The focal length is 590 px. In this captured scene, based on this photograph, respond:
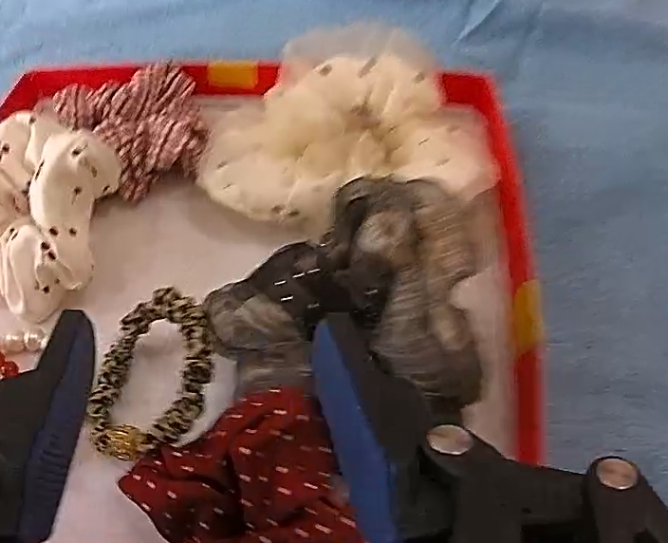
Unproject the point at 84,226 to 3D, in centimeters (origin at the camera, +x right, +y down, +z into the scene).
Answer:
(-10.0, -1.7, 22.0)

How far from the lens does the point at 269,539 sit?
0.148m

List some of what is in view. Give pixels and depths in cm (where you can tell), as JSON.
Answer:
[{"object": "leopard-print hair tie", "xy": [151, 373]}, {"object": "dark red dotted scrunchie", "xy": [269, 525], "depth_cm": 15.4}, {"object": "red-striped scrunchie", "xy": [145, 116], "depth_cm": 25.8}, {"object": "cream tulle scrunchie", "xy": [345, 126], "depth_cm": 25.6}, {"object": "grey scrunchie", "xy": [363, 268], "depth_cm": 17.8}]

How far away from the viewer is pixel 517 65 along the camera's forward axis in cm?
32.7

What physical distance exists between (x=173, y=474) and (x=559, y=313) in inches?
6.49

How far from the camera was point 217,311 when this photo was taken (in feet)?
0.655

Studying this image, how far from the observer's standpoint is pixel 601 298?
0.239m

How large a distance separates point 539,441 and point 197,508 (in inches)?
4.25

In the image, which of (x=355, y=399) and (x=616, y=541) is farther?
(x=355, y=399)

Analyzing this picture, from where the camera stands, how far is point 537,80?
1.047 ft

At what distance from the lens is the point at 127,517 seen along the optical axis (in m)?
0.187

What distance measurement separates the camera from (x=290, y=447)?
6.66 inches

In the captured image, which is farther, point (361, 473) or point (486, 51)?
point (486, 51)

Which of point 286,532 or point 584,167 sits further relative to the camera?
point 584,167

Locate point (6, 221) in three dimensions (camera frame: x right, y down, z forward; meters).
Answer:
(-0.142, -0.019, 0.225)

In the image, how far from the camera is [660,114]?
0.292m

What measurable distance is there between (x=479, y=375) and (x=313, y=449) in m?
0.054

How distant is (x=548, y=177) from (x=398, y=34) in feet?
0.333
